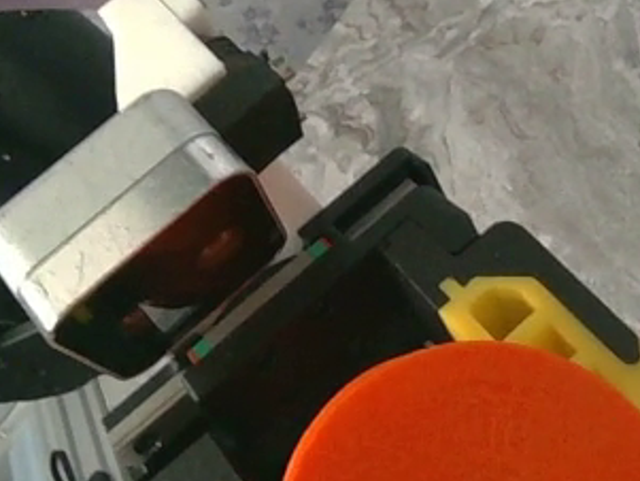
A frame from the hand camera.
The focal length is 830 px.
Input: Are the camera and point <415, 264> separated by more than 10 inches?
Output: no
Input: Can you estimate how far point <200, 32> is from point <513, 269>? Tell me briefly.
Output: My estimate is 3.1 inches.
Input: depth of point <362, 426>
Tell me briefly.
Output: Approximately 3.9 inches.
Input: Verify: point <230, 318> has smaller depth from the camera than point <200, 32>.
Output: no
Input: distance from camera to point <149, 262>? Tell me briefly.
Output: Looks like 5.3 inches.
